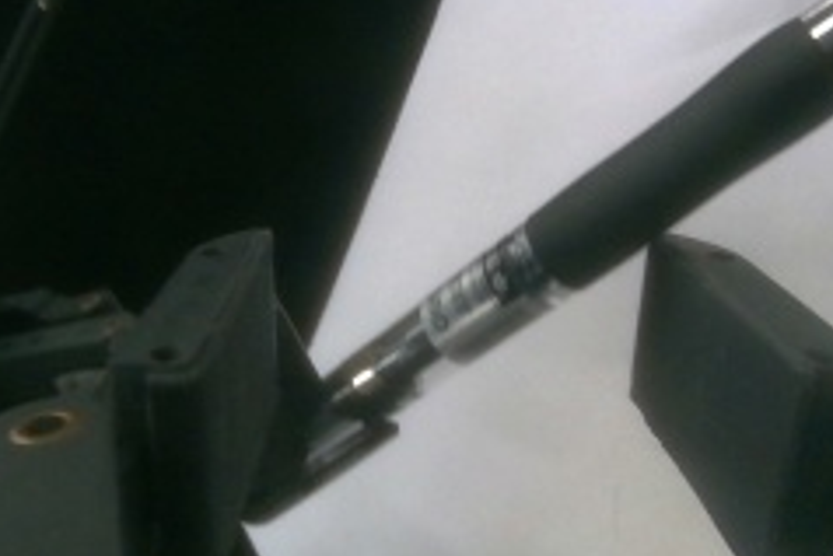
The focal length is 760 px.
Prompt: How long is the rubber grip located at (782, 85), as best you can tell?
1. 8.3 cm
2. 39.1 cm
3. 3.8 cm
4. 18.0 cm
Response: 3

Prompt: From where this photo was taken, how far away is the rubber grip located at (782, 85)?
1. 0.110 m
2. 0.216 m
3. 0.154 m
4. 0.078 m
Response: 4

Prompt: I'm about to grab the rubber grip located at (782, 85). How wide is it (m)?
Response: 0.010 m

